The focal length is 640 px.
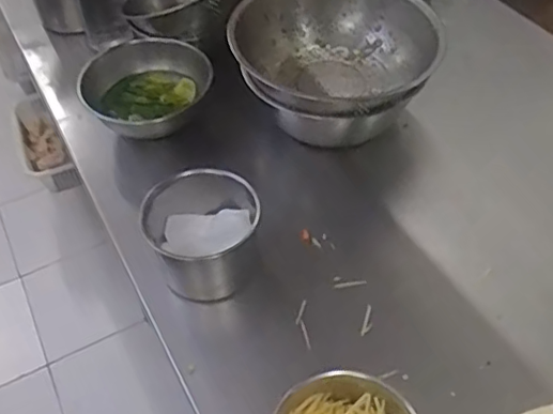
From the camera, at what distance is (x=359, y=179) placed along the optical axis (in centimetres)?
87.6

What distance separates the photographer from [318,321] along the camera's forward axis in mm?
650

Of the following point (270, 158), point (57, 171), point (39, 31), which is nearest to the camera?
point (270, 158)

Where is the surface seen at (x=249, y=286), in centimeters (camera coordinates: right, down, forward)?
(-2.9, 8.4, 67.6)

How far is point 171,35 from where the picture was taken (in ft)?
2.782

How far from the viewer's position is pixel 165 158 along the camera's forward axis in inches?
32.49

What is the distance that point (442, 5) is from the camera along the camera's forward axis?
103.3 centimetres

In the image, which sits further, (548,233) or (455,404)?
(548,233)

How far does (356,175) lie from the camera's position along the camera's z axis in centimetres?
87.4

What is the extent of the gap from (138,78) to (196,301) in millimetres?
349

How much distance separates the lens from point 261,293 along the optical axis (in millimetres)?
680

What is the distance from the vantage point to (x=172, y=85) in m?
0.847

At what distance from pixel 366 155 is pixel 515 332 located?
313 mm

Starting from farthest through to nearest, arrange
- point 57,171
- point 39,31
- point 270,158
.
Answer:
1. point 57,171
2. point 39,31
3. point 270,158

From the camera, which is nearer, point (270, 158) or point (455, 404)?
point (455, 404)

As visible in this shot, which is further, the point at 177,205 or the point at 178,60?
the point at 178,60

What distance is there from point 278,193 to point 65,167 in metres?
0.910

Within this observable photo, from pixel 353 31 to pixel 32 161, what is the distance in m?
1.115

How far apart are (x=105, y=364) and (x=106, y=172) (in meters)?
0.787

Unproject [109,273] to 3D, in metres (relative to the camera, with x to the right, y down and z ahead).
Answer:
(-0.457, 0.181, 1.732)

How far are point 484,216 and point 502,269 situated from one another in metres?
0.079

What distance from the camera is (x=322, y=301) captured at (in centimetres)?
66.2

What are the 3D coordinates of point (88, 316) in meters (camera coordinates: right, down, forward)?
(-0.522, 0.302, 1.755)
